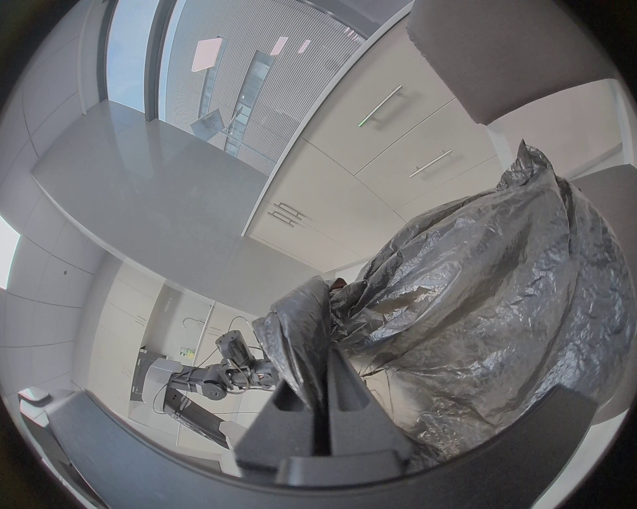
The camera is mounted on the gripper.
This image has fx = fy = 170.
Checking: how far is the surface at x=216, y=251 from my camera right now? 0.951 m
What's the range from the camera to the surface at x=241, y=252? 1.042 m
the surface at x=376, y=137 or the surface at x=193, y=325 nearer to camera the surface at x=376, y=137
Depth of the surface at x=354, y=159 from the viewer? 0.500 m
Judging from the image, how far is the surface at x=288, y=221 from the surface at x=376, y=137? 0.579 m
Find the distance between the surface at x=288, y=221 and the camera. 0.870 m
